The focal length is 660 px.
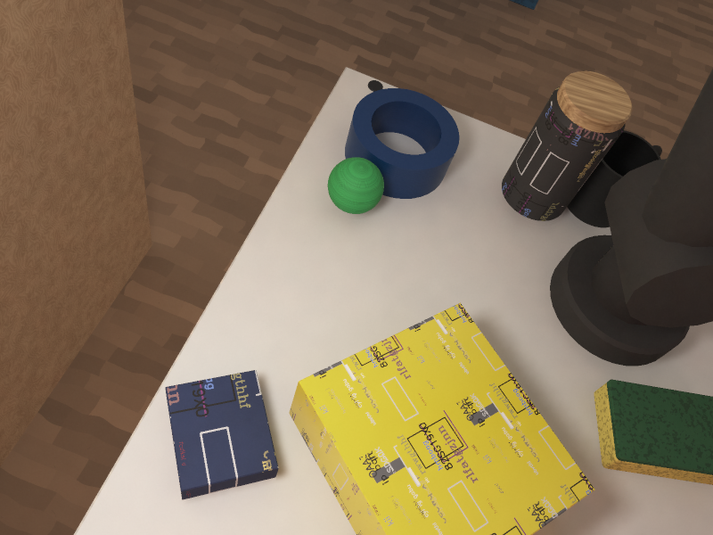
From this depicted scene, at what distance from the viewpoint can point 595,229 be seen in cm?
73.5

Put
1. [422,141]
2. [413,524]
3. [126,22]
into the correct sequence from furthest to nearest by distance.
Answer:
[126,22], [422,141], [413,524]

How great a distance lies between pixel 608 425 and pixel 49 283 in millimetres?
784

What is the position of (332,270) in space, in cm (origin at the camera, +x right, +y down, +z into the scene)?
(-2.3, 0.3, 64.0)

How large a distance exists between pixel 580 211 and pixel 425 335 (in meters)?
0.29

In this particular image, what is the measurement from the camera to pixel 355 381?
1.661 ft

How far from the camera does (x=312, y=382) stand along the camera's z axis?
499mm

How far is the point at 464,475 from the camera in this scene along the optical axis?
1.584 ft

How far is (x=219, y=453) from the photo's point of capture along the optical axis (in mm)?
501

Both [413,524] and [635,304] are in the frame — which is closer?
[413,524]

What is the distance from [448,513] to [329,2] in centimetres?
165.8

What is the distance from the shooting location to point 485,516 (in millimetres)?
470

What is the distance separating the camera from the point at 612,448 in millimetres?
571

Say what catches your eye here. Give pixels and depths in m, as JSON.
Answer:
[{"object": "box", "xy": [220, 433], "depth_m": 0.509}, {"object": "jar", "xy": [566, 144], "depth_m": 0.626}]

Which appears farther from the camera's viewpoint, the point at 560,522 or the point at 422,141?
the point at 422,141

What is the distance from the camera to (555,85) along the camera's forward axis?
1838mm

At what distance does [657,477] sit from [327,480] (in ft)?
0.98

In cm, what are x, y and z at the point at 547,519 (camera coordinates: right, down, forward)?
(13.8, 18.2, 47.7)
